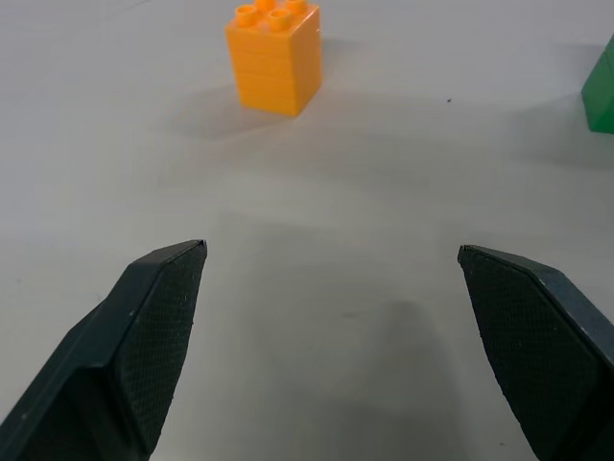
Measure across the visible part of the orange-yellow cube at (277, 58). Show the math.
Real size ≈ 4.4 cm
Edge pixels: (230, 58), (321, 58)
Apparent size = 321 - 230 = 91 px
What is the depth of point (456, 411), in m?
0.086
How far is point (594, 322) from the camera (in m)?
0.062
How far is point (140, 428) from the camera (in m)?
0.063
